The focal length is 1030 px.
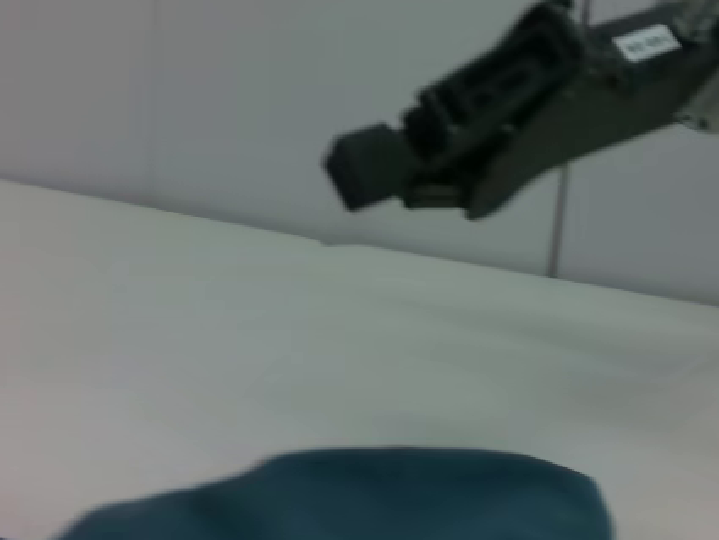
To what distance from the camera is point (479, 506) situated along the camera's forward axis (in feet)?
1.348

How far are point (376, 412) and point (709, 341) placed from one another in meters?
0.268

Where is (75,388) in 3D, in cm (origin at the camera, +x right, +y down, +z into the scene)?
(-14.6, 6.1, 53.0)

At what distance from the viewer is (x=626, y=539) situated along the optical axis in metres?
0.424

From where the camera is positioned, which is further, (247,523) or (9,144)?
(9,144)

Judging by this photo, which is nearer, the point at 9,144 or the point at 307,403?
the point at 307,403

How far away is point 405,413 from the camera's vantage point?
0.529 metres

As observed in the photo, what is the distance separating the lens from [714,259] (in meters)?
0.761

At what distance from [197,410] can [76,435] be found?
0.062m

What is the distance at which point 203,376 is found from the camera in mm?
558

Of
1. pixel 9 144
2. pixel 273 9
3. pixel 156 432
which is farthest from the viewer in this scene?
pixel 9 144

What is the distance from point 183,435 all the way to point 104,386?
0.240 ft

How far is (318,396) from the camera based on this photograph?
21.27 inches

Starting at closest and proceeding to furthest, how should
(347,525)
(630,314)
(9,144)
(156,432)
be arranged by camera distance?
1. (347,525)
2. (156,432)
3. (630,314)
4. (9,144)

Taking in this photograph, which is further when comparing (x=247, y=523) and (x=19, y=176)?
(x=19, y=176)

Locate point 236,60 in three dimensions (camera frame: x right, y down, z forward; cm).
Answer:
(-10.9, -18.6, 90.6)

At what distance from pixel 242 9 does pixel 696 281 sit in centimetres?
43.9

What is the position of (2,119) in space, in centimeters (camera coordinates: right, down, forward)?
(-35.6, -15.1, 102.2)

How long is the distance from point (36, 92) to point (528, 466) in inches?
28.84

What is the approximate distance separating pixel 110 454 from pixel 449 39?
0.481 meters

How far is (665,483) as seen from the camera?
0.475m

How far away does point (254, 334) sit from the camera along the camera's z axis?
629 millimetres

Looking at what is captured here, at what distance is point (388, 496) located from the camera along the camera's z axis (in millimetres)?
420
